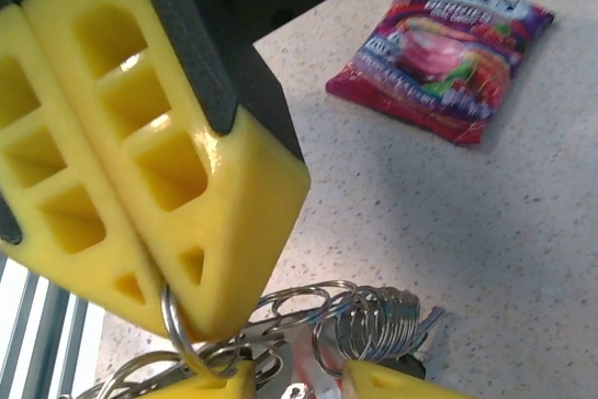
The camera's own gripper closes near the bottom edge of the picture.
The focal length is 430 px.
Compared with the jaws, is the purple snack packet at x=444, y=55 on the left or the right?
right
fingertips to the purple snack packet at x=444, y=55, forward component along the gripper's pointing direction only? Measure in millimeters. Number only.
281
